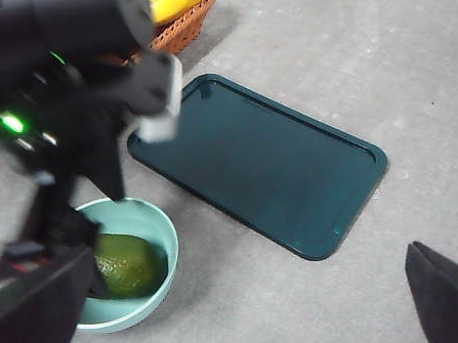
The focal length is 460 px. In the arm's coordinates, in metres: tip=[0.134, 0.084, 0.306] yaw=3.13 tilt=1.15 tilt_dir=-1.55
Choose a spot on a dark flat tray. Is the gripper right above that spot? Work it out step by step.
Dark flat tray: pixel (260, 161)
Spot straight below the gripper: below the image
Offset right in the image: about -0.004 m
Offset up in the image: about 0.285 m
Image right, in the arm's axes = (cos(yaw), sin(yaw)) = (cos(3.13), sin(3.13)) = (-1.000, 0.012)
Image up, in the arm's axes = (-sin(yaw), cos(yaw)) = (-0.012, -1.000)
Move = offset right * image right + offset up * image up = -0.004 * (-1.000, 0.012) + 0.285 * (-0.012, -1.000) = (0.001, -0.285) m
New position = tip + move = (0.134, 0.084) + (0.001, -0.285) = (0.135, -0.201) m
Length of the move = sqrt(0.001^2 + (-0.285)^2) = 0.285 m
Lined up (within 0.02 m)? 0.285 >= 0.02, so no
